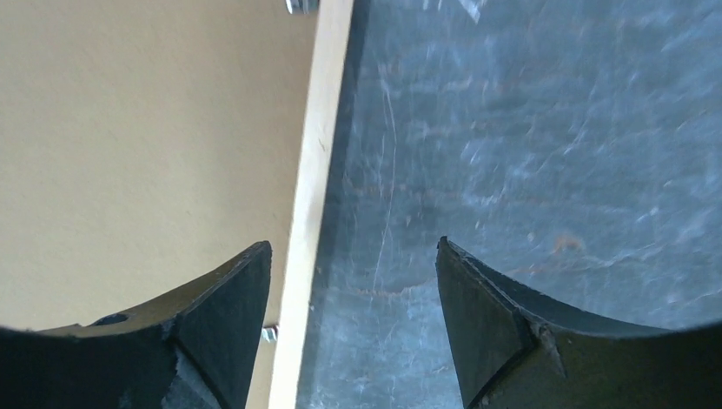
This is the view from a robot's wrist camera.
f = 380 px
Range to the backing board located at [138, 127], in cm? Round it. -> Approx. 19 cm
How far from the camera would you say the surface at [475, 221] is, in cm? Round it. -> Approx. 21 cm
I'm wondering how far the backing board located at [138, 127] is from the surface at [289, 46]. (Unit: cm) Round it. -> Approx. 9 cm
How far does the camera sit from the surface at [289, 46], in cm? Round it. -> Approx. 19 cm
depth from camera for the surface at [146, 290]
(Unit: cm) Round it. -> Approx. 20 cm
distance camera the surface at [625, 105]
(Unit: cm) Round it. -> Approx. 20 cm
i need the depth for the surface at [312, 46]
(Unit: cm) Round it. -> Approx. 19 cm
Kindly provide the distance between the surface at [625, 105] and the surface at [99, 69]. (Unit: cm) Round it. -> Approx. 28 cm
